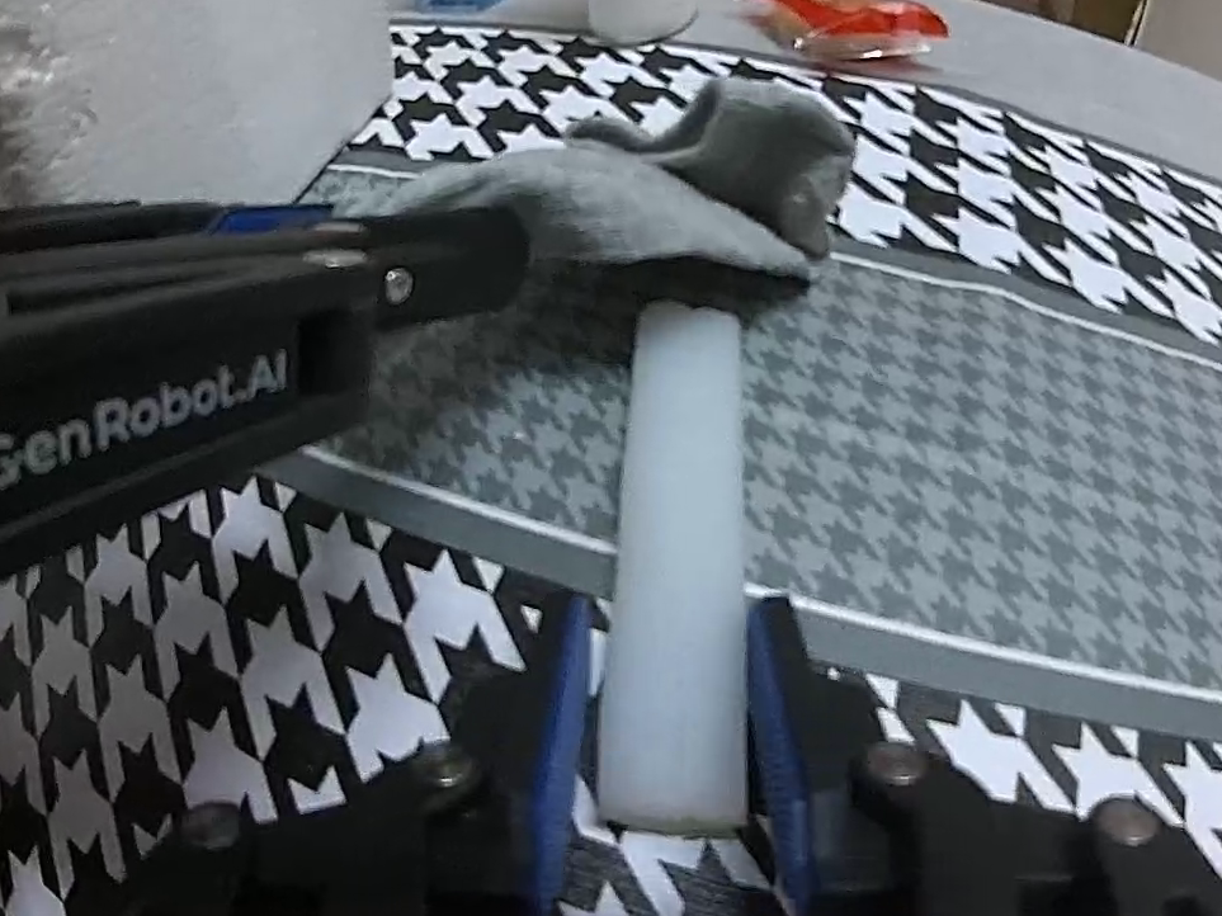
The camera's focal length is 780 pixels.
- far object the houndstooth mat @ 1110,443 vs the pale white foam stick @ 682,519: The houndstooth mat.
